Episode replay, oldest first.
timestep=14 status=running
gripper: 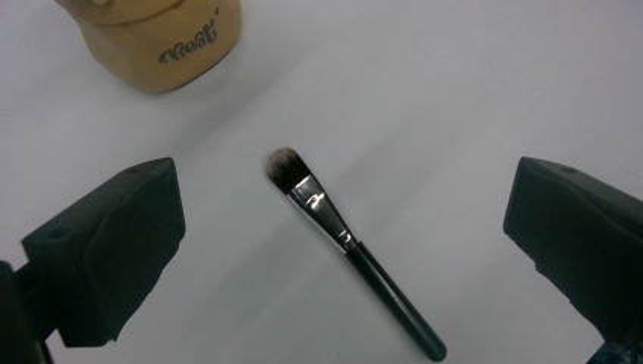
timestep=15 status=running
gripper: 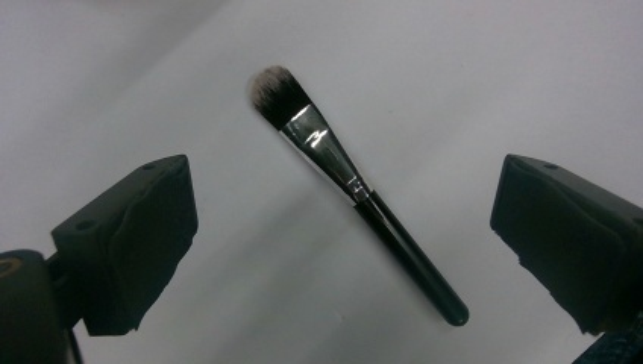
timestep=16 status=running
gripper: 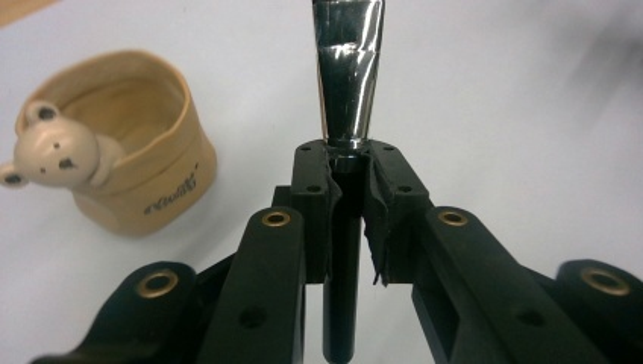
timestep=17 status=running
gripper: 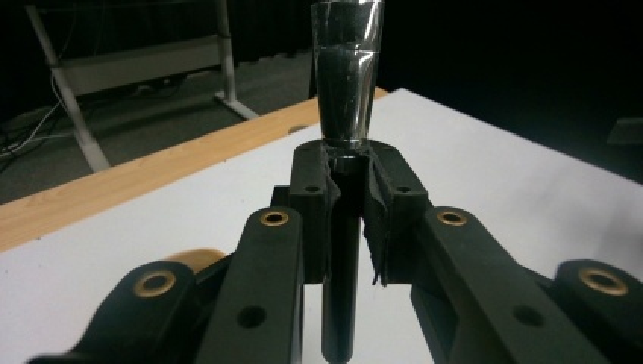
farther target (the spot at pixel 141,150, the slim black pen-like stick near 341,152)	The spot at pixel 141,150
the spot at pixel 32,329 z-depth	9 in
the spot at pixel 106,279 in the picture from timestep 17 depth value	11 in
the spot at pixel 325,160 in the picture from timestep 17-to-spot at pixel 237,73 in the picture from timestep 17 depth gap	88 in
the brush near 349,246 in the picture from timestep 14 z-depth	7 in
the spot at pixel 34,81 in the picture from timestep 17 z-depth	64 in
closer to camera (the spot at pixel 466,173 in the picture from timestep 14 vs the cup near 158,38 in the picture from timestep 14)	The cup near 158,38 in the picture from timestep 14
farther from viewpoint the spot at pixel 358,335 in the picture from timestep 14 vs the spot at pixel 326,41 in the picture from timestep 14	The spot at pixel 326,41 in the picture from timestep 14
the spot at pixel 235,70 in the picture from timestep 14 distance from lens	8 in
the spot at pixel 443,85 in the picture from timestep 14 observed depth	8 in
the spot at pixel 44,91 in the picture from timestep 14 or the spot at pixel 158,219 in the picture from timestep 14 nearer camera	The spot at pixel 158,219 in the picture from timestep 14
